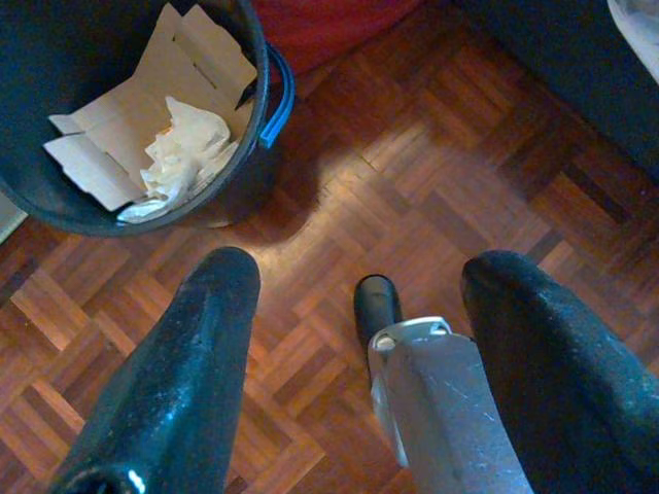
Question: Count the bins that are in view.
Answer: There is one bin.

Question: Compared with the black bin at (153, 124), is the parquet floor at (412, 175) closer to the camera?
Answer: no

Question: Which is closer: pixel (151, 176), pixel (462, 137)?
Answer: pixel (151, 176)

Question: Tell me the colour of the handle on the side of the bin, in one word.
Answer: Blue

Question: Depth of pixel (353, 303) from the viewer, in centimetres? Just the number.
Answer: 63.4

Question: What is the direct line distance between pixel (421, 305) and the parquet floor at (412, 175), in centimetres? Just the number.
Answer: 20.0

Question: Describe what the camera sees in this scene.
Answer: The camera looks down at a wooden parquet floor, with two dark gripper fingers reaching in from the bottom and a silvery metal object with a black tip between them. At the upper left is a dark bin holding some cardboard and crumpled paper. Something red is at the top edge, and a dark surface with something white on it is at the upper right.

